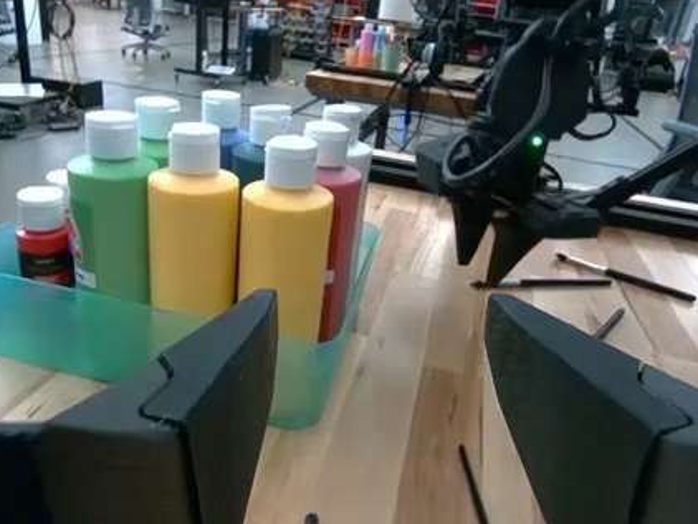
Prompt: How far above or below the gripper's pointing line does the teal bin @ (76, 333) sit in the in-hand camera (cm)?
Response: down: 11.8

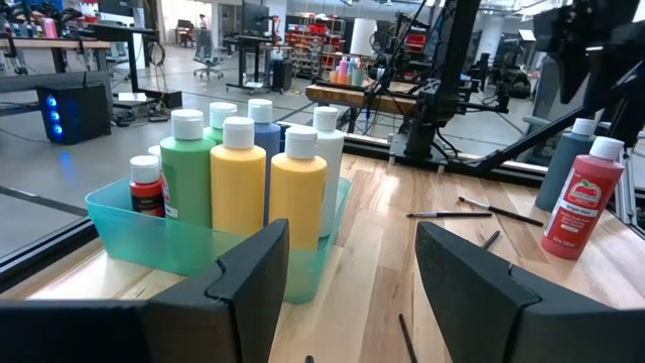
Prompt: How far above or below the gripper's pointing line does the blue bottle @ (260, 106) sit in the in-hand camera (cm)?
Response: up: 1.5

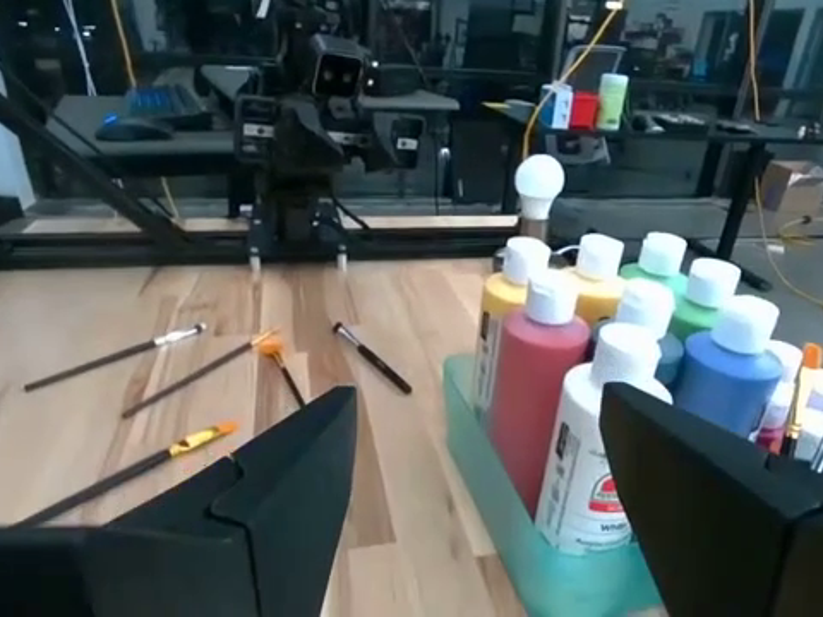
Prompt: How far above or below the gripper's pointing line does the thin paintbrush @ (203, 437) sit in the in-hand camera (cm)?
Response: down: 17.6

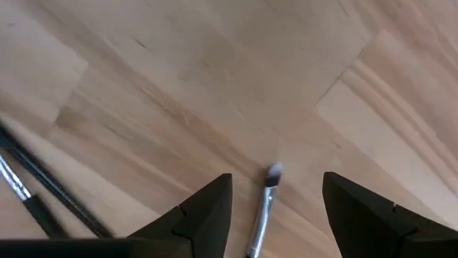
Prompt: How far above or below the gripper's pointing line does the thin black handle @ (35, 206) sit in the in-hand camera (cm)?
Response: down: 2.1

